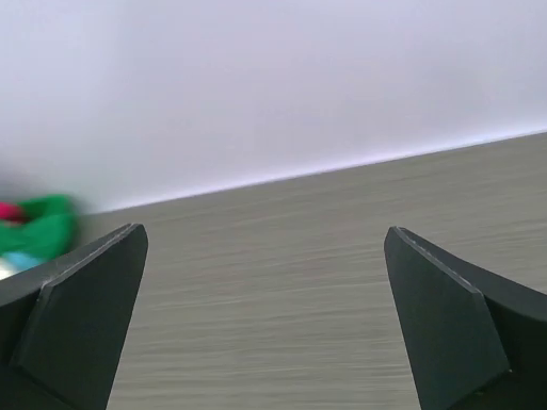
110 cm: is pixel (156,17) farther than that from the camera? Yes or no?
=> No
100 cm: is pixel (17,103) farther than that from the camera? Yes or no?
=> No
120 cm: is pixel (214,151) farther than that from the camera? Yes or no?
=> No
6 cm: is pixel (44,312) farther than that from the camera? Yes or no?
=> Yes
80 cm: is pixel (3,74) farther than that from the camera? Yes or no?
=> No
